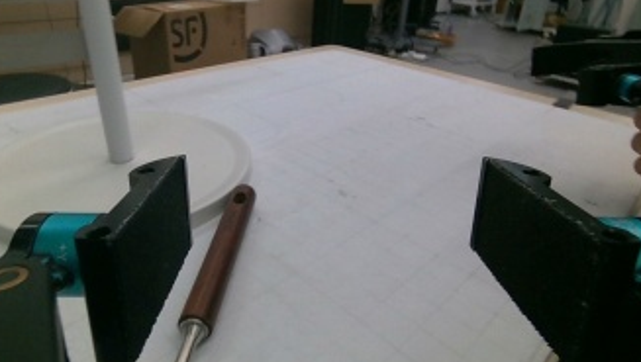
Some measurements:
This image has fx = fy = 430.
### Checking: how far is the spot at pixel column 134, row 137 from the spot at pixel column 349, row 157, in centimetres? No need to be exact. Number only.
20

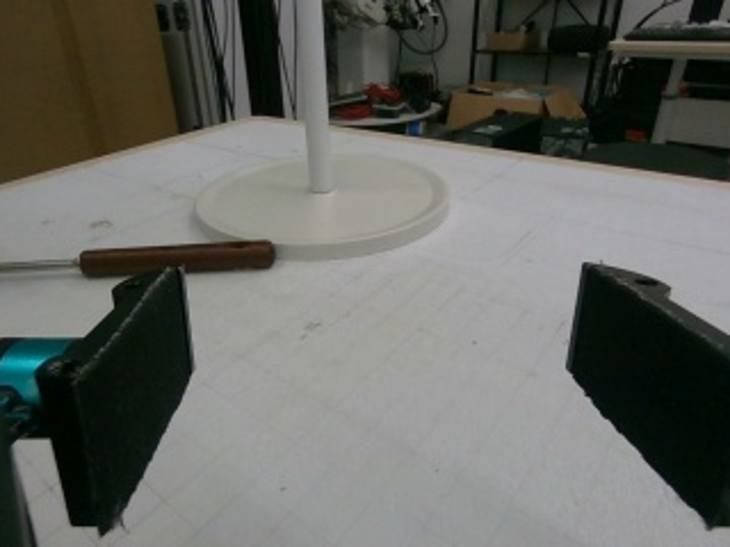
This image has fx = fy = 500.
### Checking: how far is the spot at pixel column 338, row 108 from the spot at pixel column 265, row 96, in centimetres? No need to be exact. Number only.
155

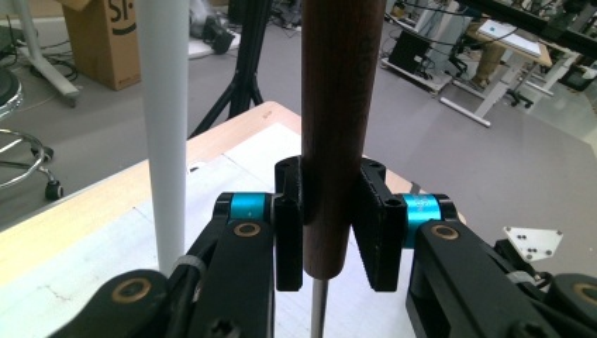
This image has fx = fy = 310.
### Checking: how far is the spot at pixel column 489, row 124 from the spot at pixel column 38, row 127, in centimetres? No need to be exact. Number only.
325

